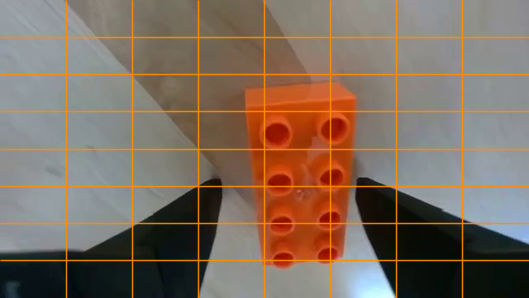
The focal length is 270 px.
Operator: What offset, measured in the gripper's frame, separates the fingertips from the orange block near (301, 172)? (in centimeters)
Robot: right 0.1 / up 2.0 / back 2.3
